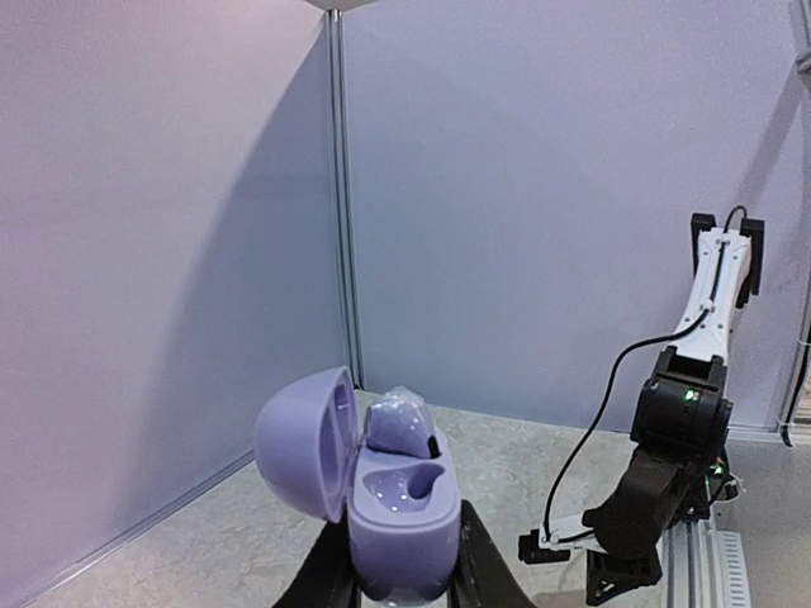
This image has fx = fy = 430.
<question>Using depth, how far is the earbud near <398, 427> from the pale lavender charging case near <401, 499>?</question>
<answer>0.7 inches</answer>
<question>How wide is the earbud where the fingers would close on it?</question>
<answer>0.6 inches</answer>
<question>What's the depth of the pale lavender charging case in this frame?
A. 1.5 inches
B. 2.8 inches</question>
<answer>B</answer>
